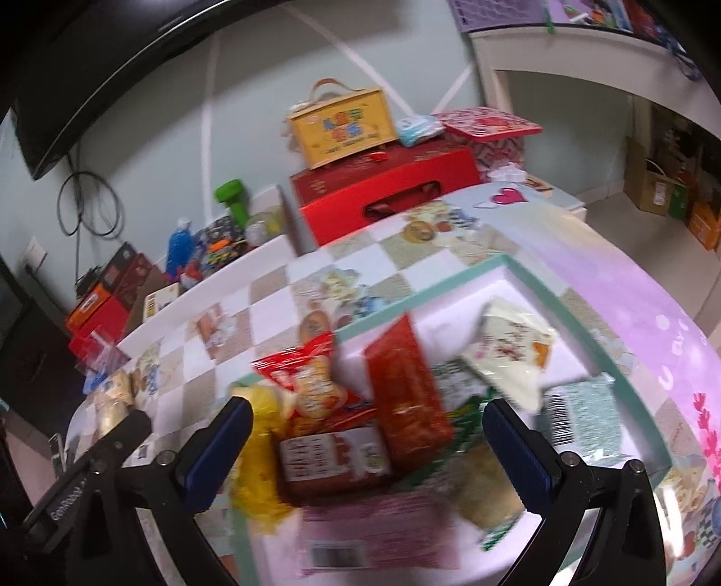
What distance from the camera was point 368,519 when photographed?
5.02 inches

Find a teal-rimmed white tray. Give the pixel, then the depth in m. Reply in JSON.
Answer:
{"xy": [516, 267], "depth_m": 0.218}

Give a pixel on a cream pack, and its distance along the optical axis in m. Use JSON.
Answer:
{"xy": [509, 347], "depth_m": 0.161}

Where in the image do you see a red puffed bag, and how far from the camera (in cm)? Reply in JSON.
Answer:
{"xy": [311, 378], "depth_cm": 18.2}

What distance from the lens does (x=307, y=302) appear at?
0.316 m

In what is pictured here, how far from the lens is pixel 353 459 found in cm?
15.7

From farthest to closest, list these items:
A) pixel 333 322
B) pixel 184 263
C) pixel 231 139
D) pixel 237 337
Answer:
pixel 184 263 → pixel 231 139 → pixel 237 337 → pixel 333 322

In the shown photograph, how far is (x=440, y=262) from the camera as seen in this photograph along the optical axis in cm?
28.8

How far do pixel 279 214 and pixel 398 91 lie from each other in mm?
432

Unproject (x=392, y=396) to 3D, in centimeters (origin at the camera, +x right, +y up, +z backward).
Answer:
(1.9, -5.5, -18.8)

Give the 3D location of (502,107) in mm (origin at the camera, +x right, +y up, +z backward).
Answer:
(345, 529, -480)

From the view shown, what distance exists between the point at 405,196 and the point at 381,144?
0.179 m

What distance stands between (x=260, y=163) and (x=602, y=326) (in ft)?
2.254

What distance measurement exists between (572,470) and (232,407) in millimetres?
116

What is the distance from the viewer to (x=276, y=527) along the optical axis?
0.509 feet

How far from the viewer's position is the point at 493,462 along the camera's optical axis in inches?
4.81

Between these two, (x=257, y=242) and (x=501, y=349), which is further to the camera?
(x=257, y=242)

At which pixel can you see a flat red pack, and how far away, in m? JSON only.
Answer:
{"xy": [405, 397], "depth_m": 0.179}

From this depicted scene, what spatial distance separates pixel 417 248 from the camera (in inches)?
12.41

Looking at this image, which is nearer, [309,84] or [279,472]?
[279,472]

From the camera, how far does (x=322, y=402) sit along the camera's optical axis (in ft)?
0.593
